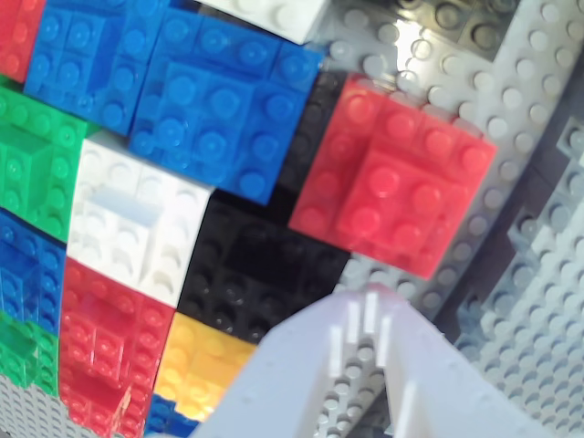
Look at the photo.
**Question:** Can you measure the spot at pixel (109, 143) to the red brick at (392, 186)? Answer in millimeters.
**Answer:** 60 millimeters

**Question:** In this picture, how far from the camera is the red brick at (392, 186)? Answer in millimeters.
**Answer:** 84 millimeters

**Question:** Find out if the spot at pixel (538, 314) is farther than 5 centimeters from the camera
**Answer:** yes

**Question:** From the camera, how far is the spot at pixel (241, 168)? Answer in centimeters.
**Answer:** 9.6 centimeters

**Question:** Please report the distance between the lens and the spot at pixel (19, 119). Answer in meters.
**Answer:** 0.095 meters

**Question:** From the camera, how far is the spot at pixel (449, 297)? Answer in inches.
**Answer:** 5.0 inches

